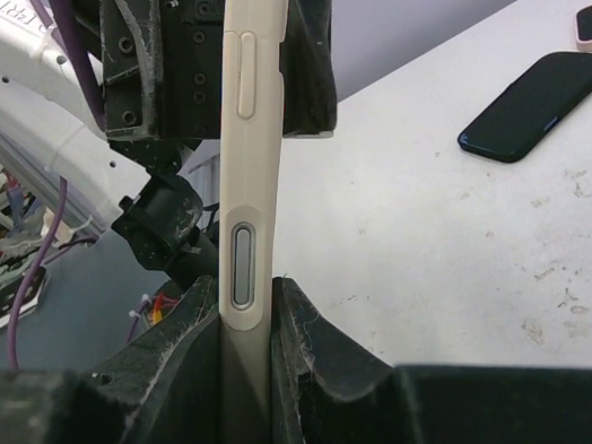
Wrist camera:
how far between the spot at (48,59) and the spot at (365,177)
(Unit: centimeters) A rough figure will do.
I'd say 35 cm.
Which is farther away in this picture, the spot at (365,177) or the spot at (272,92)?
The spot at (365,177), it's more distant.
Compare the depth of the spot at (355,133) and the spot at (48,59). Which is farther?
The more distant is the spot at (355,133).
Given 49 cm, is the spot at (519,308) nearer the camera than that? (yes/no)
Yes
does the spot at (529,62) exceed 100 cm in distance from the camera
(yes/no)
No
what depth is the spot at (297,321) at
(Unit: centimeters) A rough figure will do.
It's 10 cm away.
